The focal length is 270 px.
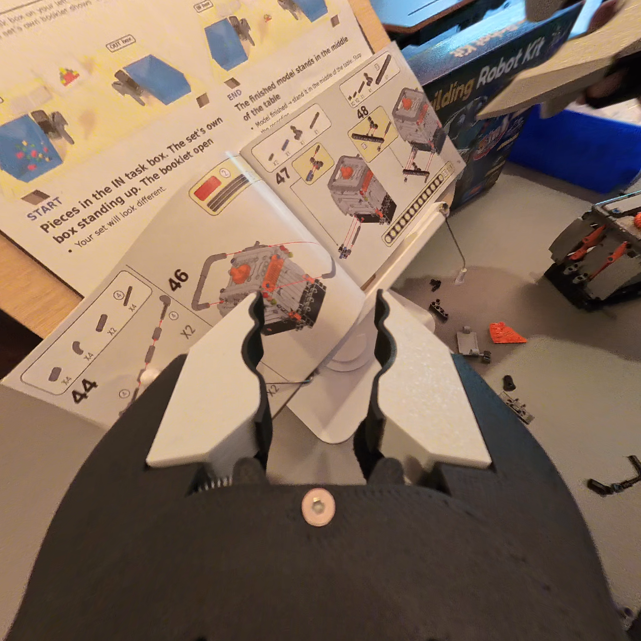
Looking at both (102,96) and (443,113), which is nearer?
(102,96)

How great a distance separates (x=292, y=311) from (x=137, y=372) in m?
0.09

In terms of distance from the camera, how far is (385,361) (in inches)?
4.06

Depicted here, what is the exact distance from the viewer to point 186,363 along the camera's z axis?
86 mm

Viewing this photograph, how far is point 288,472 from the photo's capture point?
31.0 centimetres

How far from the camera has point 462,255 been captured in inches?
16.83

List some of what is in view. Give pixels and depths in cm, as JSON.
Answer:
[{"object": "bench", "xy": [555, 399], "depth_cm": 30.8}, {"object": "open booklet", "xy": [242, 242], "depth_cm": 15.6}]

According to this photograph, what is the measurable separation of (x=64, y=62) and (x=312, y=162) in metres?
0.14

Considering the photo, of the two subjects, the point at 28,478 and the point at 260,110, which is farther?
the point at 28,478

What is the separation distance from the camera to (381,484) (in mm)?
53

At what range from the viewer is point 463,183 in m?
0.43

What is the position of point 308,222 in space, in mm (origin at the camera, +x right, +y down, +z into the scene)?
(-9, -70, 192)

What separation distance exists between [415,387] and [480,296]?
0.38m

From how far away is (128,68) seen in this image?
5.97 inches

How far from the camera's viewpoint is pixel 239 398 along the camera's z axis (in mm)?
75

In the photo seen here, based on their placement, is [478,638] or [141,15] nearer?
[478,638]

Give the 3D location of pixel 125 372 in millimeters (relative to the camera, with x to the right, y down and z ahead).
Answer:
(-107, 28, 148)

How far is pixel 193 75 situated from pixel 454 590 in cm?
24.9
